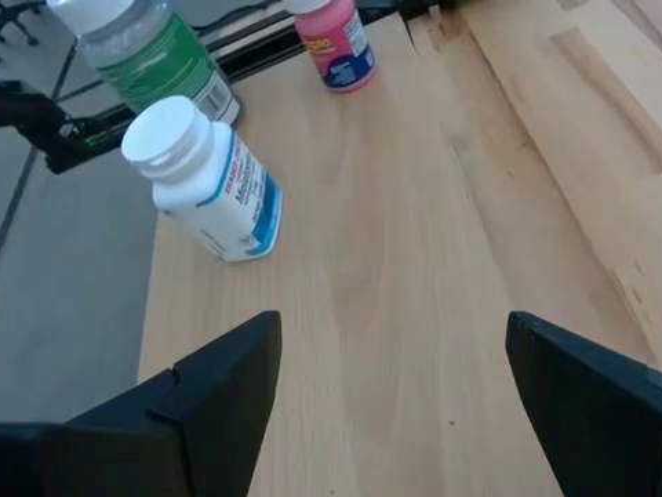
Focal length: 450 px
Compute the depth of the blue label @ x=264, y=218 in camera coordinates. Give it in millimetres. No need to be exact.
242 mm

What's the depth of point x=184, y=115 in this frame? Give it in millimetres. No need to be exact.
202 mm

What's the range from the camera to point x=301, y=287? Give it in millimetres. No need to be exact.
230 mm

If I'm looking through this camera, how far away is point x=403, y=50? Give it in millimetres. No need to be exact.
296 mm

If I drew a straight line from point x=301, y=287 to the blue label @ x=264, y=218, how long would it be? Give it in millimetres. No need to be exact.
43 mm

